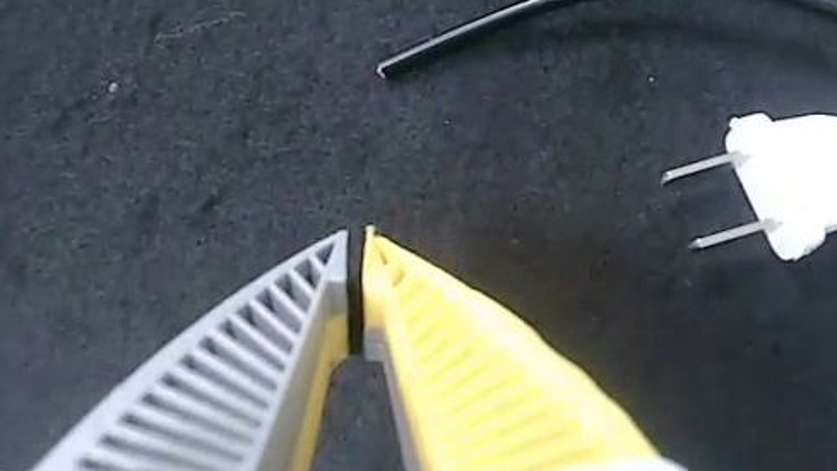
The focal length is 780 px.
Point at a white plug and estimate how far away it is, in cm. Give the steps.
Pixel: (815, 172)
Opposite edges: (811, 115), (815, 248)
Apparent span = sqrt((815 - 811)^2 + (248 - 115)^2) = 133 px
Real span ≈ 2.2 cm
Distance from the camera = focal length * real span / apparent span = 780 * 2.2 / 133 = 12.9 cm
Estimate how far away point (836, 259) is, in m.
0.134
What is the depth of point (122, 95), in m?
0.171
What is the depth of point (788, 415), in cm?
13.1
